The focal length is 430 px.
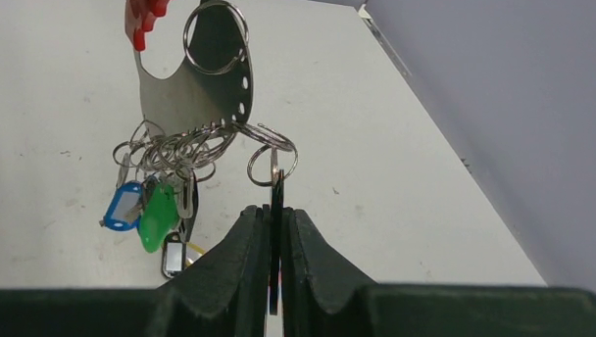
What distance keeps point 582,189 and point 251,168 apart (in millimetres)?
471

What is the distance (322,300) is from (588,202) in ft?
2.215

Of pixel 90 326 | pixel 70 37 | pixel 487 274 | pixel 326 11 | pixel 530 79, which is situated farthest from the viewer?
pixel 326 11

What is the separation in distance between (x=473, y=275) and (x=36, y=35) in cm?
64.1

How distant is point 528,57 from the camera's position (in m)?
0.660

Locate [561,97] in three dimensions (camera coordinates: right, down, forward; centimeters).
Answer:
(38.2, -10.3, 62.5)

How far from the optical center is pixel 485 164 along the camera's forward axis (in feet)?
2.425

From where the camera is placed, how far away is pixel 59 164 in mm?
421

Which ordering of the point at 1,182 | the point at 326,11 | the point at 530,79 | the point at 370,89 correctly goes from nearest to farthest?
the point at 1,182 → the point at 530,79 → the point at 370,89 → the point at 326,11

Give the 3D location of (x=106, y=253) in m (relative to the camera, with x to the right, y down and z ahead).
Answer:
(-0.177, 0.078, 0.387)

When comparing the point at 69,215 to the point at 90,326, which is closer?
the point at 90,326

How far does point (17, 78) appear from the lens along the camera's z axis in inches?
18.22

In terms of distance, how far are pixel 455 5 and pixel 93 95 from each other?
2.036 ft

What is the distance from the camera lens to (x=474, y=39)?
73.5 centimetres

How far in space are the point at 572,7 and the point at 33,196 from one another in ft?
2.335

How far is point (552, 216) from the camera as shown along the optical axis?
0.654 metres

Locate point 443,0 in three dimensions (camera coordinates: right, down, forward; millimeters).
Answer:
(266, -307, 781)

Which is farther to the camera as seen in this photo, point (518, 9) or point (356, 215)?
point (518, 9)

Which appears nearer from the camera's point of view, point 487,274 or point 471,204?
point 487,274

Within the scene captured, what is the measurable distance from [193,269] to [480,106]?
742 mm

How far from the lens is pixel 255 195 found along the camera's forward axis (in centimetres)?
50.1

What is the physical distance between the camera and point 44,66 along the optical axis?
0.489 metres

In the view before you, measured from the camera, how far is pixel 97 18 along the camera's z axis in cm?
57.7
